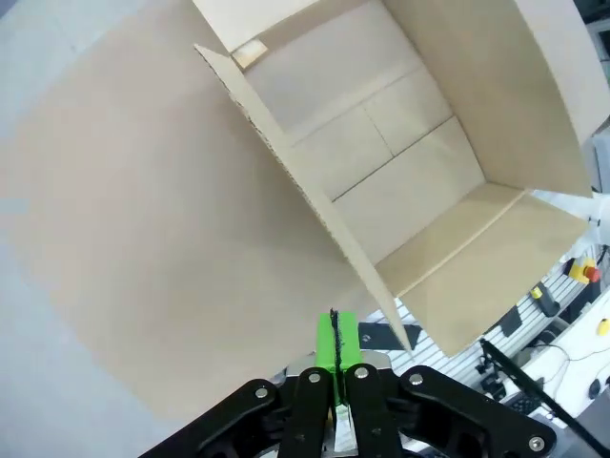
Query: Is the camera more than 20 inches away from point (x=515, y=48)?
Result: No.
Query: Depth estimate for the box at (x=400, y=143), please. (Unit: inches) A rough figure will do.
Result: 19
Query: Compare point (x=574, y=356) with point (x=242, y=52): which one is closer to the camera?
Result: point (x=242, y=52)
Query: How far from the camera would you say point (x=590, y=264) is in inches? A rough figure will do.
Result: 28
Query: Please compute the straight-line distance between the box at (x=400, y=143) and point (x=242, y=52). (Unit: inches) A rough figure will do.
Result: 10
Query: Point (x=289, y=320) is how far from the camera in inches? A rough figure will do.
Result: 21
